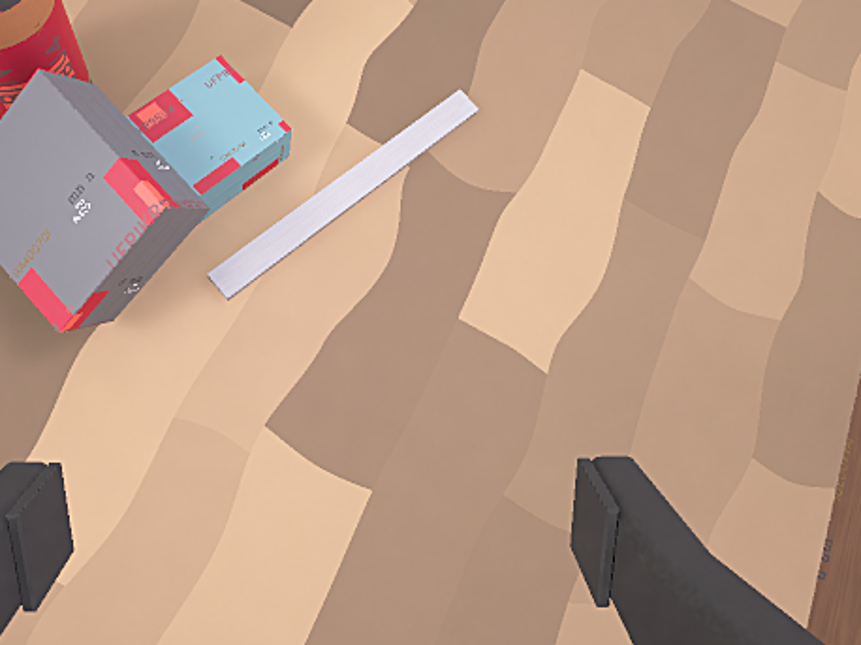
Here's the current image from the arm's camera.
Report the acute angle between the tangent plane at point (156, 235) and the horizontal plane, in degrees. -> 90°
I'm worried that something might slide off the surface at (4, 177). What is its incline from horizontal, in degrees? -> 34°
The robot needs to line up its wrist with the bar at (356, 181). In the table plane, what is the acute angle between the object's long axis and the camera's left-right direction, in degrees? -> 43°
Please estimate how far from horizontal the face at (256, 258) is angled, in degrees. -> 1°
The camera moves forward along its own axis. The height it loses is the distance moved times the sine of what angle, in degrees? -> 69°
